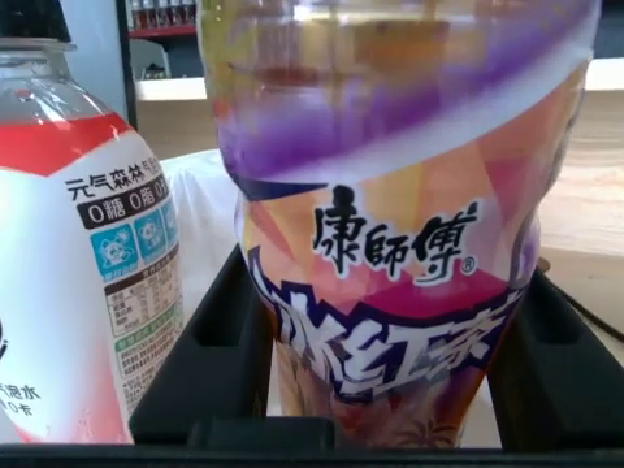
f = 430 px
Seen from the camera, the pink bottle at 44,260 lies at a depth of 10 cm.
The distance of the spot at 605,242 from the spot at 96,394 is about 43 cm.
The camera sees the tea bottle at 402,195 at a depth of 6 cm.
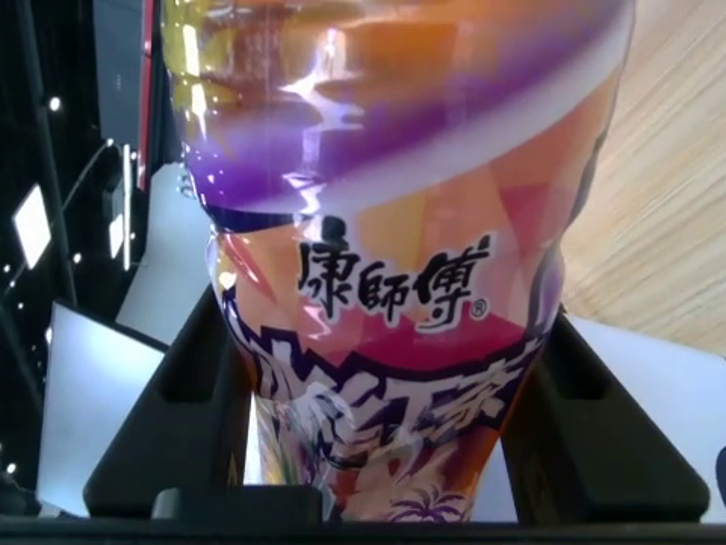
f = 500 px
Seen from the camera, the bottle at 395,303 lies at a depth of 7 cm.
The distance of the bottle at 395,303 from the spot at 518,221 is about 2 cm.
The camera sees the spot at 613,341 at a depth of 15 cm.
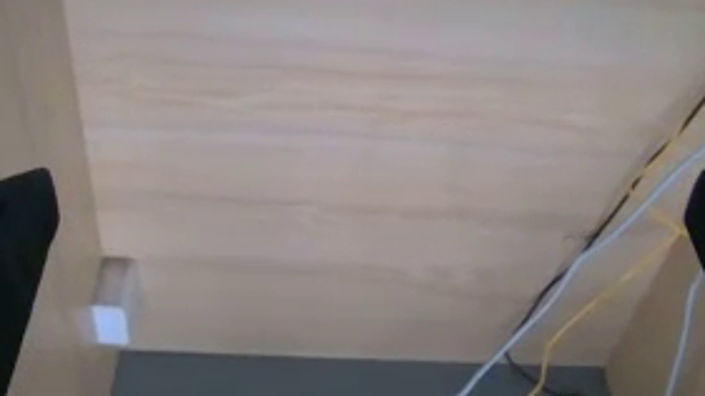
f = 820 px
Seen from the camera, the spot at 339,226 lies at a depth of 103 cm.
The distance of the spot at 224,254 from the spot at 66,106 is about 31 cm.
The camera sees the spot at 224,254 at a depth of 105 cm.
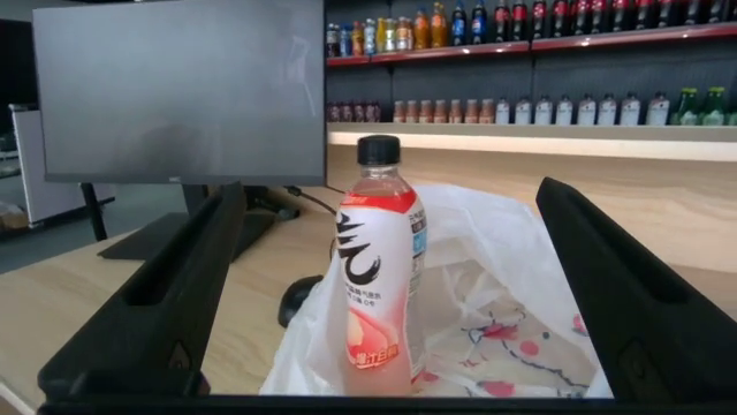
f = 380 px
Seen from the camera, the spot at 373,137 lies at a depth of 27 cm.
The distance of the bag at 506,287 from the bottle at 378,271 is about 19 cm.
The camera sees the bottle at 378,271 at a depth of 26 cm.
